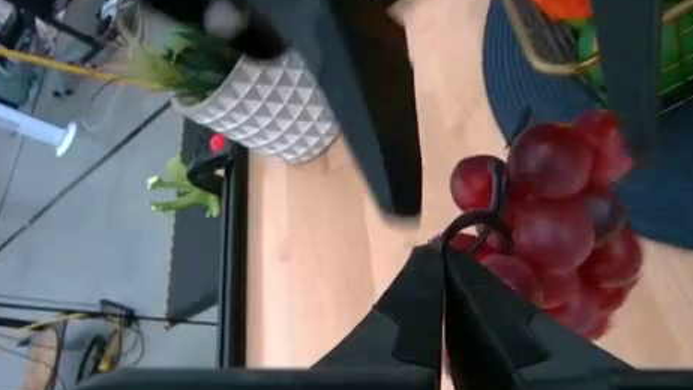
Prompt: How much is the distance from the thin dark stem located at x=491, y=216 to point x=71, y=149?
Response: 4549mm

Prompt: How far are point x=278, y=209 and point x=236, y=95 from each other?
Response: 139mm

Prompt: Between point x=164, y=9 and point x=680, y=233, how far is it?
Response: 267mm

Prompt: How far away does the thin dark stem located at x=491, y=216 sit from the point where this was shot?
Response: 112mm

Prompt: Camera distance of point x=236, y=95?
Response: 415mm

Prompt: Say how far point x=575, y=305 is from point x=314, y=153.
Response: 396mm

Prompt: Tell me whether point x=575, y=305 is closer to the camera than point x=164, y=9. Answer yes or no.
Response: yes

